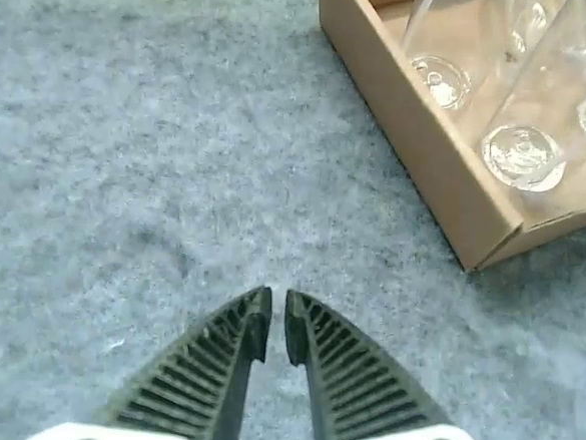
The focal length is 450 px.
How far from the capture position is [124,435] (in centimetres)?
7.4

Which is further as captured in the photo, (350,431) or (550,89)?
(550,89)

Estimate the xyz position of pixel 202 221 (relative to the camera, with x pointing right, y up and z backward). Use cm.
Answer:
(-3.7, 0.0, -18.6)

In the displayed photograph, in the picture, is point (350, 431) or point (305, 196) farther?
point (305, 196)

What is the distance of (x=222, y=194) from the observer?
0.627ft

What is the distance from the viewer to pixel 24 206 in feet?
0.61

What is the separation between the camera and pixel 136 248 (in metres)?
0.18

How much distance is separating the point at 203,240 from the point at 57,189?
65 millimetres

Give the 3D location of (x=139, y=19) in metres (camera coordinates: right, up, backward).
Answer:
(-0.079, 0.103, -0.235)

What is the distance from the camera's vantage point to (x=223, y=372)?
9.5 cm

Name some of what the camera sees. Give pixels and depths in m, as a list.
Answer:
- box wall [400,123]: 0.188 m

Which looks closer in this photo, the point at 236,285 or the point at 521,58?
the point at 236,285

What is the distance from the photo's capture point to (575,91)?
8.67 inches

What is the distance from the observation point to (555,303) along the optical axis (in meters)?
0.17

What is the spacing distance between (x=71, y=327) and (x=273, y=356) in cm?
7.3

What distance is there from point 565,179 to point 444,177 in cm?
7.0

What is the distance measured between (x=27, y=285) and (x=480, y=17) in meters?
0.25

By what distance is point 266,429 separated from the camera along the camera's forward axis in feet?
0.50
